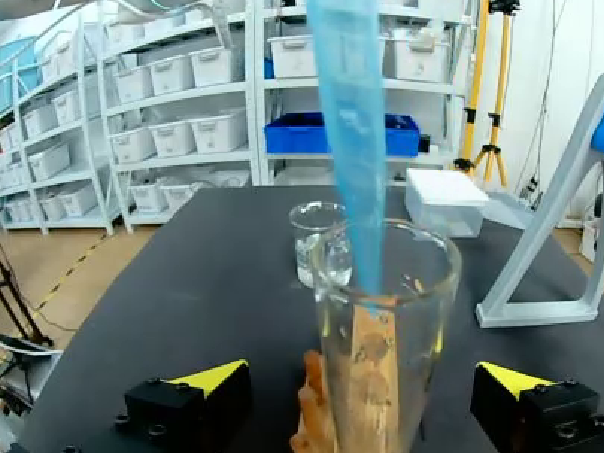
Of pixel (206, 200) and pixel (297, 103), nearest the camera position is pixel (206, 200).
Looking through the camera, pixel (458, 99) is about 182 cm away.
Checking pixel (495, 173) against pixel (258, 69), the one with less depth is pixel (258, 69).
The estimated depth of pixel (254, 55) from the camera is 155 cm.
